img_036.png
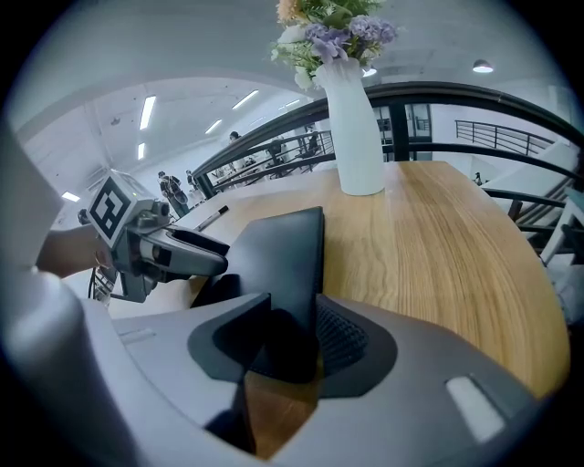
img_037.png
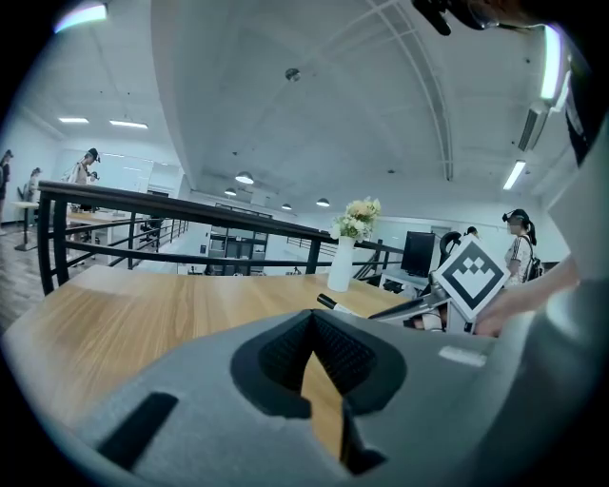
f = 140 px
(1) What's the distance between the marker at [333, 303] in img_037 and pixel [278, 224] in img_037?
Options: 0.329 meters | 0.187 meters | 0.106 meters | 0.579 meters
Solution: 0.579 meters
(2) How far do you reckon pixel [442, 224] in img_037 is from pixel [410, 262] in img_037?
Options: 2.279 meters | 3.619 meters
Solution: 3.619 meters
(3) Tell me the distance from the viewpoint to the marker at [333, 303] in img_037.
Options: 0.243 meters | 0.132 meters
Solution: 0.243 meters
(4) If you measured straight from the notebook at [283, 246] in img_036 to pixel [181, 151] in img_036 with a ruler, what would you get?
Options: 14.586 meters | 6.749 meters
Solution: 6.749 meters
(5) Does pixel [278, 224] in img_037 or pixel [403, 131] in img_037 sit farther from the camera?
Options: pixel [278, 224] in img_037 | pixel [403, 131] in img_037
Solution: pixel [403, 131] in img_037
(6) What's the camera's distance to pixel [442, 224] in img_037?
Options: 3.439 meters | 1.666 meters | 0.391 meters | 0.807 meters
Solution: 3.439 meters
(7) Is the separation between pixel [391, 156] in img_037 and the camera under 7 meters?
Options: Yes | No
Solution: Yes
